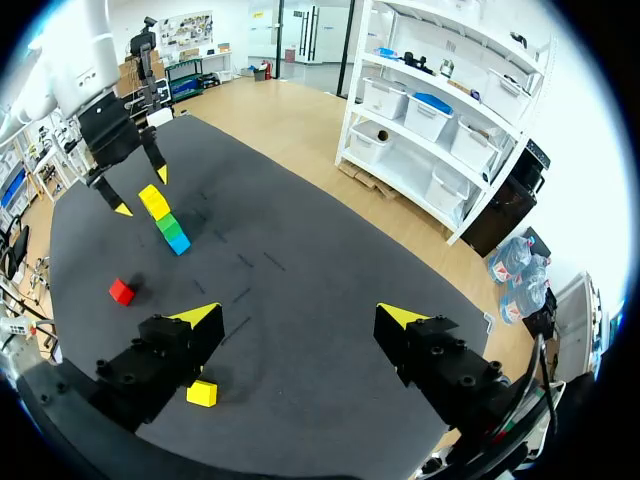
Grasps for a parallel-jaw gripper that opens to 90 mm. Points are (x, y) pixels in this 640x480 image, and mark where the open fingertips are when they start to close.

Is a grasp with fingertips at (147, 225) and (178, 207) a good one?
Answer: Yes

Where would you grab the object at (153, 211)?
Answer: [[149, 223], [173, 204]]

